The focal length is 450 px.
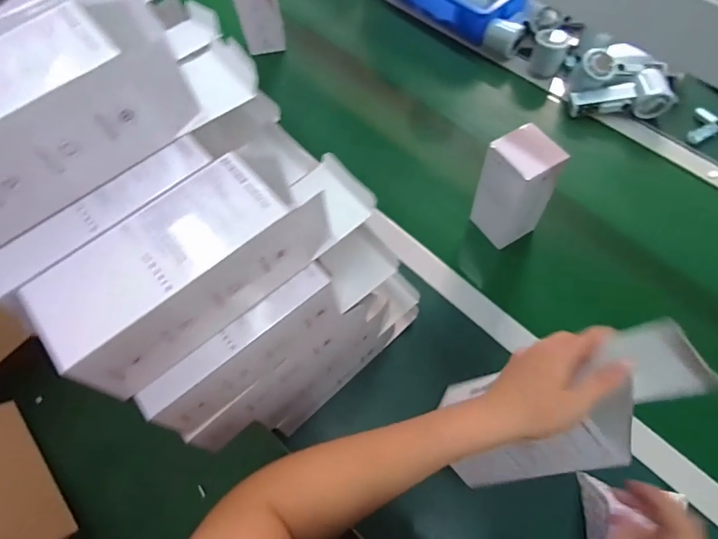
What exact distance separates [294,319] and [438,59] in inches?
33.18

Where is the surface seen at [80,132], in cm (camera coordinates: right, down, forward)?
(-17.1, -8.4, 28.1)

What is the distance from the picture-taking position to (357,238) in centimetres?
43.6

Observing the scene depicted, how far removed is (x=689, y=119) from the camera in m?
0.78

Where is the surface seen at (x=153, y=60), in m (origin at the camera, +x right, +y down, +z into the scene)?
(-0.130, -0.132, 0.287)

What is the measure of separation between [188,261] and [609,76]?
79.1 cm

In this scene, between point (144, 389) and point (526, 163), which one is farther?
point (526, 163)

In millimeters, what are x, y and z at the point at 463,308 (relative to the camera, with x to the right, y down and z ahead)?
(152, 56, 655)

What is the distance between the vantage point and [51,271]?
0.29 metres

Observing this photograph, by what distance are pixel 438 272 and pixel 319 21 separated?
73.7 cm

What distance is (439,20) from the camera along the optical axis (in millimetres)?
934

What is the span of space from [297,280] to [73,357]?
15.7 centimetres

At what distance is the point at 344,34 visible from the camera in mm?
1064

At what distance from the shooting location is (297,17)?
1063mm

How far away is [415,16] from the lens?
0.99 m

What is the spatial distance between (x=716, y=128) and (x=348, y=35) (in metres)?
0.76

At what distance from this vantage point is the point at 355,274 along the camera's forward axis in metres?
0.43

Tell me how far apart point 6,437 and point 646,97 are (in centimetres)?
149.1

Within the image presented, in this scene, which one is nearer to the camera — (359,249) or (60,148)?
(60,148)

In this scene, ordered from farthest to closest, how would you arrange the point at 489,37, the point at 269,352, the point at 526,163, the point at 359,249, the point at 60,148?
1. the point at 489,37
2. the point at 526,163
3. the point at 359,249
4. the point at 269,352
5. the point at 60,148

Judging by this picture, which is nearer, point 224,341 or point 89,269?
point 89,269

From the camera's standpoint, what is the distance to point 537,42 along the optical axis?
823 millimetres

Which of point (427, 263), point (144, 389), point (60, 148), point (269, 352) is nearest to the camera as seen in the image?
point (60, 148)
